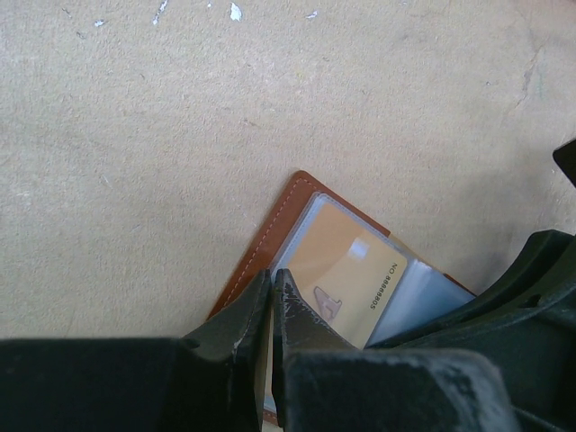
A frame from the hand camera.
The pocketed golden credit card lies roughly 37 mm from the fingertips.
